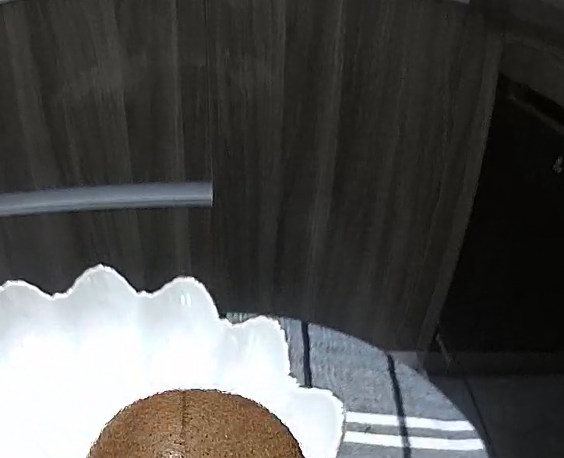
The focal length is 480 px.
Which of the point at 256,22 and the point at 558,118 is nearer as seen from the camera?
the point at 558,118

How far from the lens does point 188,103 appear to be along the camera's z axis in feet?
2.13

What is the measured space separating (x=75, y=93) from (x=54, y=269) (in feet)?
1.02

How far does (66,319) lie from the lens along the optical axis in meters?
0.29

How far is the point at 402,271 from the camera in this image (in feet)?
2.69

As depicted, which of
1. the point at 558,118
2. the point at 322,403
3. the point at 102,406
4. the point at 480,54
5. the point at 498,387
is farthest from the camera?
the point at 498,387

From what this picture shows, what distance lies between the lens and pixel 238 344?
0.883 ft

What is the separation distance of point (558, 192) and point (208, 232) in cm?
51.1

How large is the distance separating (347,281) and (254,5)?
0.47 meters

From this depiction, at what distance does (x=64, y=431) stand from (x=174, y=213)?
1.613 feet

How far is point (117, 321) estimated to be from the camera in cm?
29.1

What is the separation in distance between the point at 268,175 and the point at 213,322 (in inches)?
17.94

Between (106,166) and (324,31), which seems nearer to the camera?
(324,31)

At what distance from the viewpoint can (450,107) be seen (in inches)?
26.81

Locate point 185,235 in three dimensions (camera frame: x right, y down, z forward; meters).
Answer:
(-0.152, 0.009, 0.749)

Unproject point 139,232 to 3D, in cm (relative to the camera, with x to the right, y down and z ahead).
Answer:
(-22.3, 0.2, 73.5)

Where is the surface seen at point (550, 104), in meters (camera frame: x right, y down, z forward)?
(0.324, -0.166, 0.504)

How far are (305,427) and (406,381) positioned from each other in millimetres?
134

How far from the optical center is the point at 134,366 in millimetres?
284

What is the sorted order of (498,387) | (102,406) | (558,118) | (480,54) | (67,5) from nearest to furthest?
(102,406) → (558,118) → (67,5) → (480,54) → (498,387)

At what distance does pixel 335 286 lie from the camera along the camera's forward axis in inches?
32.44

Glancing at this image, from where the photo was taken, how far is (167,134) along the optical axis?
26.34 inches

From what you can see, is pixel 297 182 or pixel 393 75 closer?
pixel 393 75
